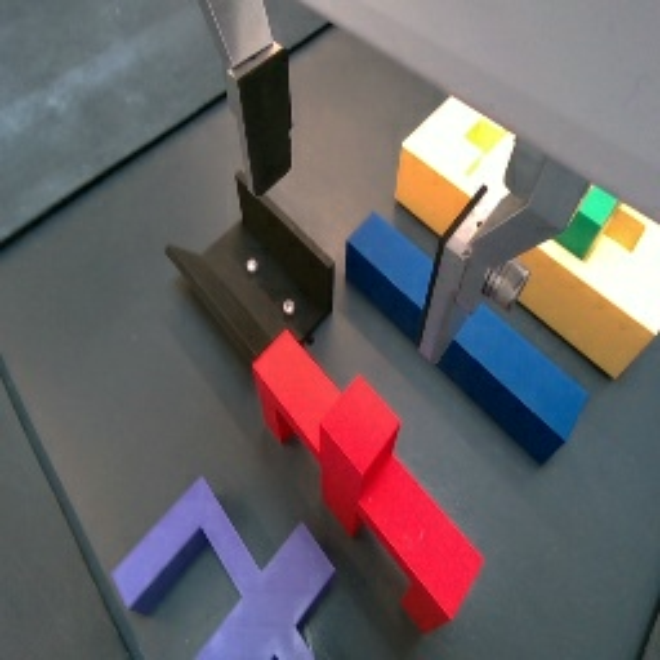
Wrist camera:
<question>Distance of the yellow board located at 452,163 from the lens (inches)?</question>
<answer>The depth is 14.2 inches.</answer>
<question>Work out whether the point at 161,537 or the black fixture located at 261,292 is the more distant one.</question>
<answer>Looks like the black fixture located at 261,292.</answer>
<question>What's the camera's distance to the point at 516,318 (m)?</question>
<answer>0.353 metres or so.</answer>
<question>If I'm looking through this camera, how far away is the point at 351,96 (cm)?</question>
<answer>The camera is 49.3 centimetres from the point at 351,96.</answer>
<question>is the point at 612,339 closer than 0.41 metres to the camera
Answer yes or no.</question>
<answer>yes</answer>
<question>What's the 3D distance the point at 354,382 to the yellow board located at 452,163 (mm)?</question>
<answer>roughly 221 millimetres</answer>
